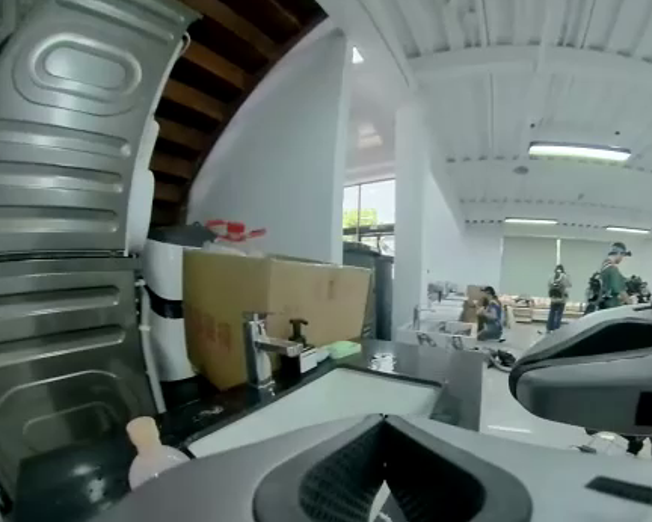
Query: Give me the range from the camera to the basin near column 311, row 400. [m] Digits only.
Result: 0.442
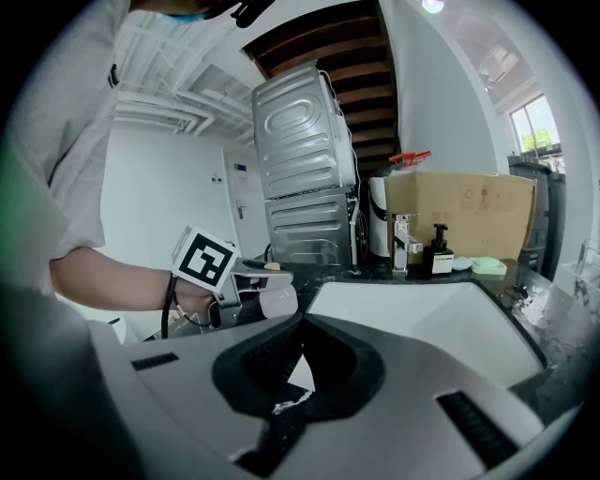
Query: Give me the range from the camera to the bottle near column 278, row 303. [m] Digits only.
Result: 0.275
